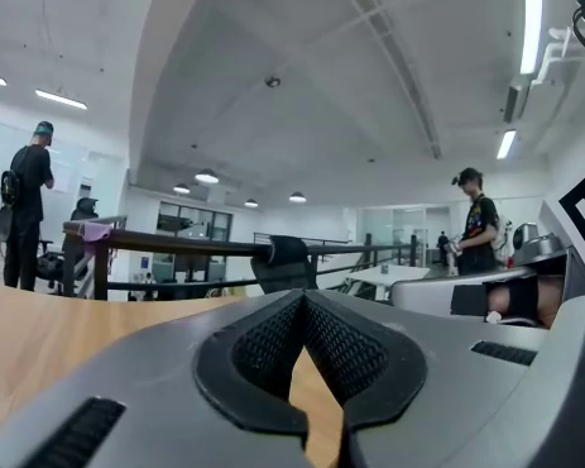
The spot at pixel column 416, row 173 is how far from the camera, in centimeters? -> Seen from the camera, the spot at pixel column 416, row 173 lies at a depth of 443.0cm.
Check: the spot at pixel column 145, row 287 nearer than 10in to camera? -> Nope.
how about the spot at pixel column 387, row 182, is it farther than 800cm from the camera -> Nope.
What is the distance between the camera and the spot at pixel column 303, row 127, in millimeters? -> The spot at pixel column 303, row 127 sits 3615mm from the camera.
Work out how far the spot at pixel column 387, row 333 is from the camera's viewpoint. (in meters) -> In camera coordinates, the spot at pixel column 387, row 333 has a depth of 0.067m.
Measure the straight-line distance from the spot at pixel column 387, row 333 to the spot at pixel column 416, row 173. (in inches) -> The segment joining the spot at pixel column 387, row 333 and the spot at pixel column 416, row 173 has a length of 225.1in.
